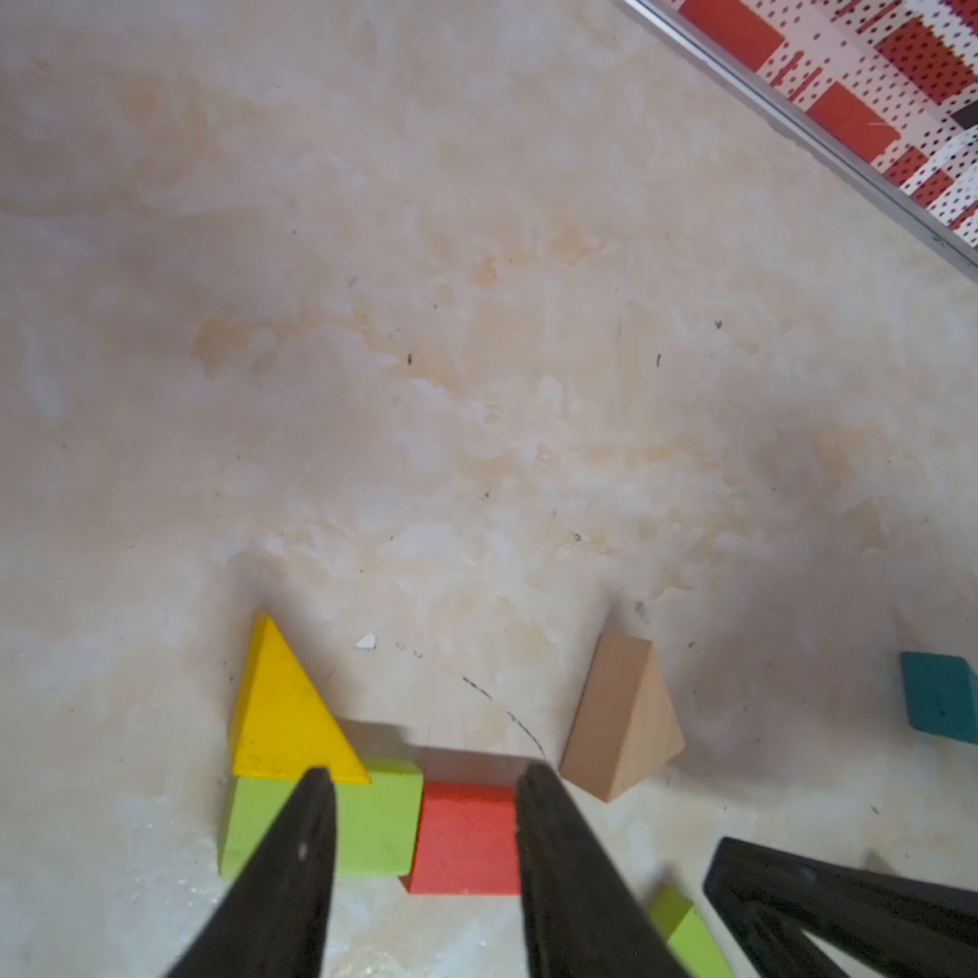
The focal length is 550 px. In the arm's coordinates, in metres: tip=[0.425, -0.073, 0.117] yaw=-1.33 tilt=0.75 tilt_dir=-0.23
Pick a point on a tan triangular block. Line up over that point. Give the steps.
Tan triangular block: pixel (625, 739)
Where the gripper would land: (326, 716)
Gap right in the image: about 0.114 m
Gap up in the image: about -0.018 m
Image right, in the arm's axes = (cos(yaw), sin(yaw)) = (cos(-1.33), sin(-1.33)) = (0.238, -0.971)
Image up, in the arm's axes = (-sin(yaw), cos(yaw)) = (0.971, 0.238)
Move = gap right * image right + gap up * image up = 0.114 * (0.238, -0.971) + (-0.018) * (0.971, 0.238) = (0.010, -0.115) m
Goal = tip + move = (0.425, -0.073) + (0.010, -0.115) = (0.435, -0.188) m
Length of the move = sqrt(0.010^2 + (-0.115)^2) = 0.115 m
Lined up to begin with (within 0.02 m)? 0.115 >= 0.02, so no
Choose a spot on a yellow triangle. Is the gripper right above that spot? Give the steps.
Yellow triangle: pixel (287, 735)
Where the gripper would land: (326, 716)
Gap right in the image: about -0.011 m
Gap up in the image: about -0.004 m
Image right, in the arm's axes = (cos(yaw), sin(yaw)) = (cos(-1.33), sin(-1.33)) = (0.238, -0.971)
Image up, in the arm's axes = (-sin(yaw), cos(yaw)) = (0.971, 0.238)
Move = gap right * image right + gap up * image up = -0.011 * (0.238, -0.971) + (-0.004) * (0.971, 0.238) = (-0.007, 0.010) m
Goal = tip + move = (0.425, -0.073) + (-0.007, 0.010) = (0.418, -0.063) m
Length of the move = sqrt((-0.007)^2 + 0.010^2) = 0.012 m
Lined up (within 0.02 m)? 0.012 < 0.02, so yes
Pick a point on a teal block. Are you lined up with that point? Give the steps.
Teal block: pixel (953, 708)
Where the gripper would land: (326, 716)
Gap right in the image: about 0.331 m
Gap up in the image: about -0.025 m
Image right, in the arm's axes = (cos(yaw), sin(yaw)) = (cos(-1.33), sin(-1.33)) = (0.238, -0.971)
Image up, in the arm's axes = (-sin(yaw), cos(yaw)) = (0.971, 0.238)
Move = gap right * image right + gap up * image up = 0.331 * (0.238, -0.971) + (-0.025) * (0.971, 0.238) = (0.055, -0.327) m
Goal = tip + move = (0.425, -0.073) + (0.055, -0.327) = (0.480, -0.400) m
Length of the move = sqrt(0.055^2 + (-0.327)^2) = 0.332 m
Lined up (within 0.02 m)? 0.332 >= 0.02, so no
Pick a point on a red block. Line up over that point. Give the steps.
Red block: pixel (467, 851)
Where the gripper would land: (326, 716)
Gap right in the image: about 0.052 m
Gap up in the image: about -0.048 m
Image right, in the arm's axes = (cos(yaw), sin(yaw)) = (cos(-1.33), sin(-1.33)) = (0.238, -0.971)
Image up, in the arm's axes = (-sin(yaw), cos(yaw)) = (0.971, 0.238)
Move = gap right * image right + gap up * image up = 0.052 * (0.238, -0.971) + (-0.048) * (0.971, 0.238) = (-0.034, -0.062) m
Goal = tip + move = (0.425, -0.073) + (-0.034, -0.062) = (0.391, -0.135) m
Length of the move = sqrt((-0.034)^2 + (-0.062)^2) = 0.071 m
Lined up to begin with (within 0.02 m)? 0.071 >= 0.02, so no
